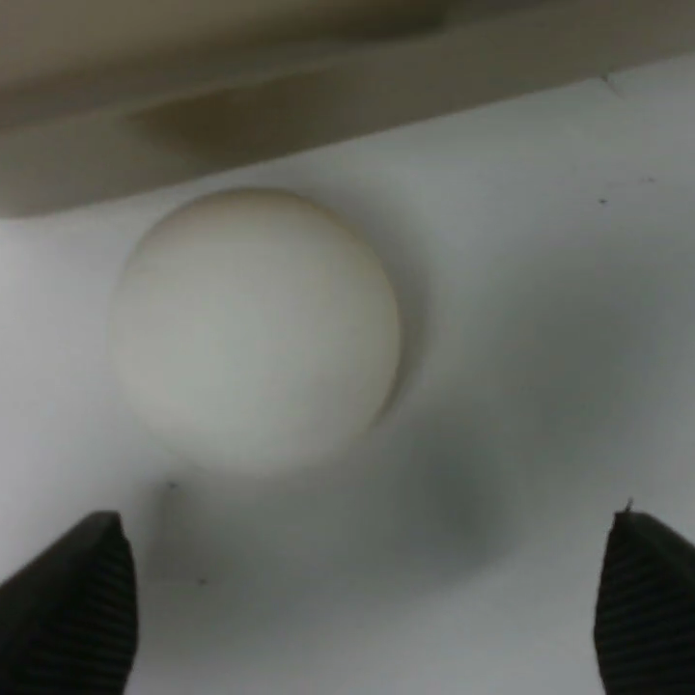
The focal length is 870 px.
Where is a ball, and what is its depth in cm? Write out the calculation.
Position in the image: (256, 315)
Endpoints: (115, 364), (394, 297)
Span in the image = √((394 - 115)² + (364 - 297)²) = 287 px
Real span ≈ 4.7 cm
Distance = focal length · real span / span in the image = 870 · 4.7 / 287 = 14.2 cm
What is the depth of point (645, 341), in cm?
15.5
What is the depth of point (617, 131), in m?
0.165
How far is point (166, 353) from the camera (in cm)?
14.1
